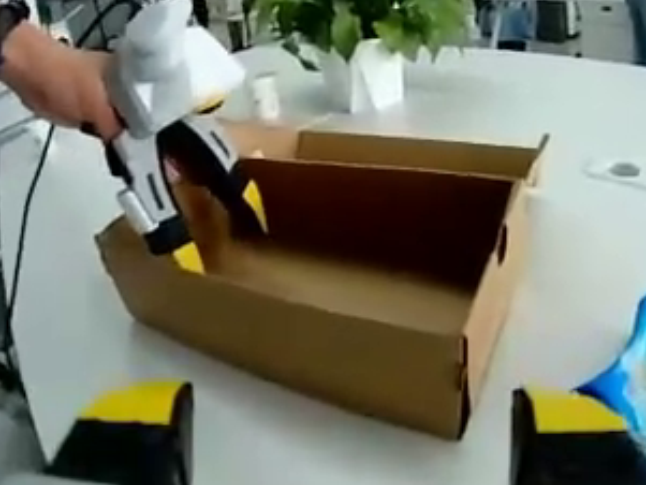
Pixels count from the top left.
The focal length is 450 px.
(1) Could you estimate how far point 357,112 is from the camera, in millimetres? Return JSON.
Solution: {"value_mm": 756}
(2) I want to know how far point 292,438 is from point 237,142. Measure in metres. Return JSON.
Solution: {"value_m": 0.307}
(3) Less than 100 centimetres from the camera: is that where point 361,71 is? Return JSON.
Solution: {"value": true}
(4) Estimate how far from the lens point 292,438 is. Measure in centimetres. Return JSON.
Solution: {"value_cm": 25.7}
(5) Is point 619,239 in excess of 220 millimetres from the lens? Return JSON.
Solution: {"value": true}
